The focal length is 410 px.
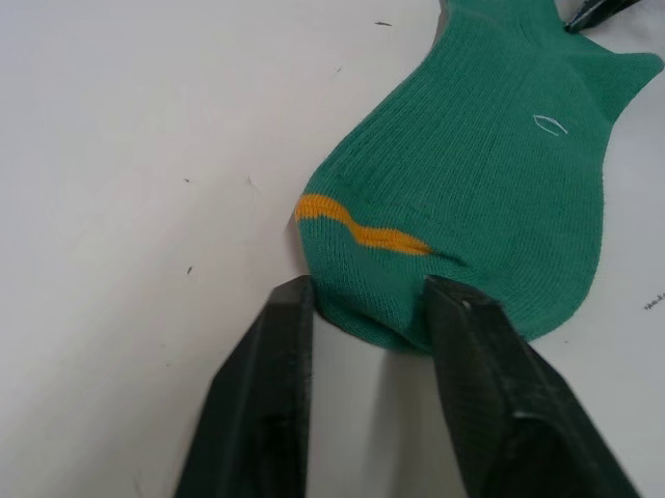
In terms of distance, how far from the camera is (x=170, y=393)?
0.086m

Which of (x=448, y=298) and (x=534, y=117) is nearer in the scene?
(x=448, y=298)

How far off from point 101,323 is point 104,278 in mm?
11

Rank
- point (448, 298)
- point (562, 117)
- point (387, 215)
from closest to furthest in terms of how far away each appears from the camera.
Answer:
1. point (448, 298)
2. point (387, 215)
3. point (562, 117)

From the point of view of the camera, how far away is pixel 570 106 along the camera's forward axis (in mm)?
158

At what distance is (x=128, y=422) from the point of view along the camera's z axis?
0.269 ft

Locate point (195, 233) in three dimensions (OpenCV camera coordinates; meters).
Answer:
(-0.035, -0.004, 0.106)

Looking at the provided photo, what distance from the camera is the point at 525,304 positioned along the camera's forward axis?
103mm

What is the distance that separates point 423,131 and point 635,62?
0.108 meters

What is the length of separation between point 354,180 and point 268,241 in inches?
1.13

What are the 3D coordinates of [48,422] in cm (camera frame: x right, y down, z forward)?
(-5.6, 3.4, 7.9)

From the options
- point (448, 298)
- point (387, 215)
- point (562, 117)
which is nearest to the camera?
point (448, 298)

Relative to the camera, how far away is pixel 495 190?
124 millimetres

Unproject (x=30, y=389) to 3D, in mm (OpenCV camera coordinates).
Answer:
(-61, 28, 81)

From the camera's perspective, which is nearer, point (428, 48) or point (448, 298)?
point (448, 298)

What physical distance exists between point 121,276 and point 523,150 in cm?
12.6

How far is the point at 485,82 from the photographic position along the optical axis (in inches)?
6.08

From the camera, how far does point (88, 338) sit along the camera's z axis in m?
0.088

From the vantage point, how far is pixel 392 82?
16.0cm

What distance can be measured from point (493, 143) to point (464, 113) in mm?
15

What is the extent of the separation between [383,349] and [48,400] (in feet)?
0.232

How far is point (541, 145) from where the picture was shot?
0.140 meters
